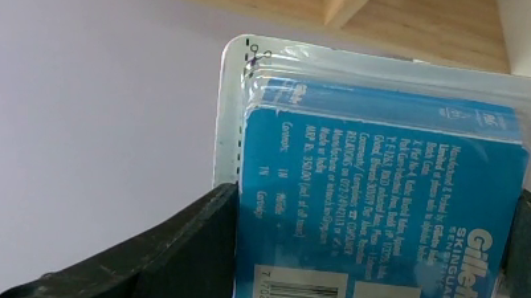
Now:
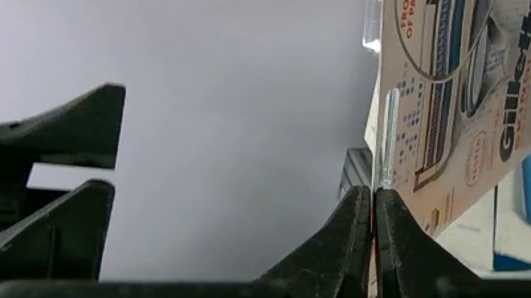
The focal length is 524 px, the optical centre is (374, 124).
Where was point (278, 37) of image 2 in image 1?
hidden
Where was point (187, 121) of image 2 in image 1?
hidden
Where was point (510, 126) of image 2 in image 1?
out of view
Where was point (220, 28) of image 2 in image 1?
hidden
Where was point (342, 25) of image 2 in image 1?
hidden
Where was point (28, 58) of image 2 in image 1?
[4, 217]
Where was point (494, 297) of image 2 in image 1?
on the gripper
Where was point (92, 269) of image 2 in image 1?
out of view
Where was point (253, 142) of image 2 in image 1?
out of view
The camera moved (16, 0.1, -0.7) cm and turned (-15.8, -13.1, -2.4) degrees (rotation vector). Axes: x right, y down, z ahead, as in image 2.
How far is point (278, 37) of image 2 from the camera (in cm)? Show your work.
Match in image 1: hidden, so can't triangulate
Depth ≈ 68.7 cm
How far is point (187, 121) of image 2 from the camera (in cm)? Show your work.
Match in image 1: hidden, so can't triangulate
Depth ≈ 70.0 cm
